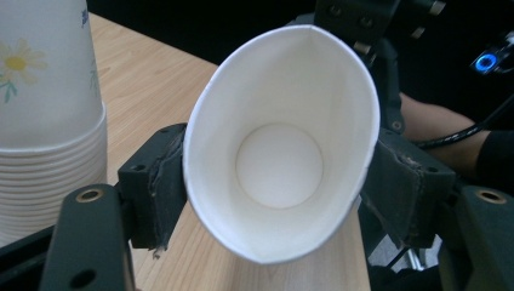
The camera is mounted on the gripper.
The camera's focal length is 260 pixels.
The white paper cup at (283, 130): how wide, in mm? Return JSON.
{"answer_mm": 63}
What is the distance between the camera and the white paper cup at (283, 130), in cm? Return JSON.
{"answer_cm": 14.6}
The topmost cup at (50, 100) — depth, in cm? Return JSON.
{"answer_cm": 12.0}
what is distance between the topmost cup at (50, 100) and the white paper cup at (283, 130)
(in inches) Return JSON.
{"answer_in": 4.5}
